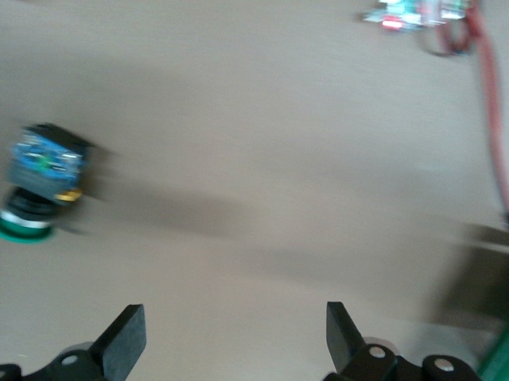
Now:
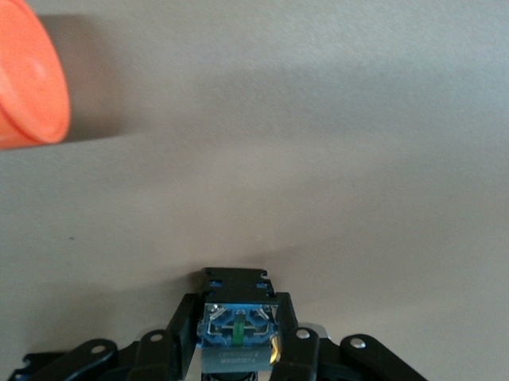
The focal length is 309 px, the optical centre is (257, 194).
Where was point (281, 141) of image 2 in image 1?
[132, 59]
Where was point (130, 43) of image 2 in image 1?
out of view
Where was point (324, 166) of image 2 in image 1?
[160, 90]
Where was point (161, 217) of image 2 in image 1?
[32, 75]
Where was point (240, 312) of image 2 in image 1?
[52, 150]
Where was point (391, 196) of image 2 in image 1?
[207, 135]
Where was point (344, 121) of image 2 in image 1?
[182, 64]
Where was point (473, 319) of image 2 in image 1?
[256, 266]
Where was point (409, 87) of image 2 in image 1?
[235, 61]
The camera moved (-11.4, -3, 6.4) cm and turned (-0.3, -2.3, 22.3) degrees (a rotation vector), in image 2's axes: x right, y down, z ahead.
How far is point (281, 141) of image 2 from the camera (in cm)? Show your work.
In image 1: (132, 59)
Lens distortion: small
Corrected for the turn = (132, 59) rotated by (0.3, 2.3, -22.3) degrees = (105, 114)
Disparity in x = 105 − 281 = -176 px
Pixels from centre = 105 − 257 = -152 px
Depth = (focal length × move right − pixels from centre × move ahead) ÷ disparity = (309 × (-11.4) − (-152) × 6.4) ÷ (-176) = (-3522.6 − (-972.8)) ÷ (-176) = -2549.8 ÷ (-176) = 14.5 cm
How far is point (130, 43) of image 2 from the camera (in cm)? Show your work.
In image 1: out of view, so can't triangulate
Estimated depth ≈ 11.9 cm
